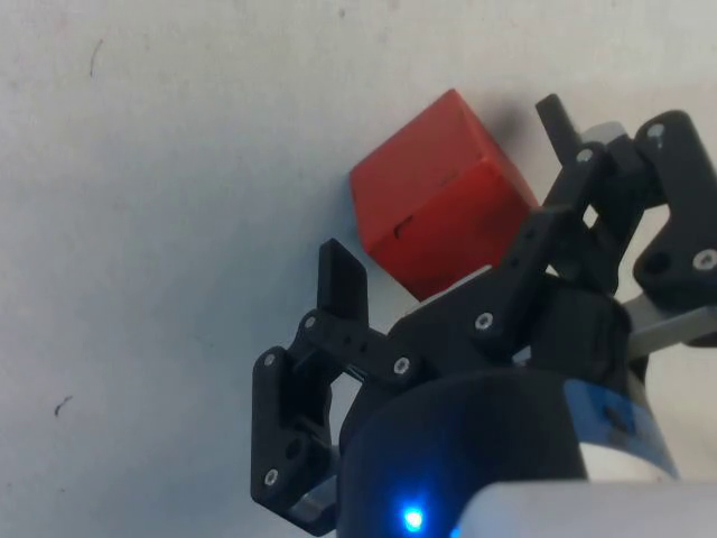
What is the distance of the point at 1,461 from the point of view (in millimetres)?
345

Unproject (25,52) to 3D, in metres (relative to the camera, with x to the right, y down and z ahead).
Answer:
(-0.107, -0.073, 0.220)

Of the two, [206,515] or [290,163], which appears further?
[206,515]

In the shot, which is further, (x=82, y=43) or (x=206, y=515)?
(x=206, y=515)

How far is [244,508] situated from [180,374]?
0.11 meters

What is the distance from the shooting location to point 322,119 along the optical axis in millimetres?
244

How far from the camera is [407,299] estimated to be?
303 mm

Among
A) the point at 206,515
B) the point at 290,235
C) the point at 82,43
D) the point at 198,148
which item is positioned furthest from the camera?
the point at 206,515

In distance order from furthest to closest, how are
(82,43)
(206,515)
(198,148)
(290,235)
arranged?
1. (206,515)
2. (290,235)
3. (198,148)
4. (82,43)

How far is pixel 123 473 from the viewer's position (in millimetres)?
361

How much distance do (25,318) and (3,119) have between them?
0.09 meters

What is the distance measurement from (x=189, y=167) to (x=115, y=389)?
0.416 ft

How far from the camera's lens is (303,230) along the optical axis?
0.27 meters

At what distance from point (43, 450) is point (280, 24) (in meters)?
0.24

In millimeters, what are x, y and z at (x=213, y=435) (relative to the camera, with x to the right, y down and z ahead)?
(-75, 79, 349)

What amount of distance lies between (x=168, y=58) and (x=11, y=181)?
76 millimetres

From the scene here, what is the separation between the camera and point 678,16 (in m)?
0.23

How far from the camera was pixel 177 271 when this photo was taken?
0.922 feet

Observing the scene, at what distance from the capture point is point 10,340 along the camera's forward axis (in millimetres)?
295

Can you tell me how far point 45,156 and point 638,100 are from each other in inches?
8.45

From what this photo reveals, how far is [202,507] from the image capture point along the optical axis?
0.39m

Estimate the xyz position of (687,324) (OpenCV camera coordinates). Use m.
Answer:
(0.067, 0.009, 0.140)

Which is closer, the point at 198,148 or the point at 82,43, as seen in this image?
the point at 82,43
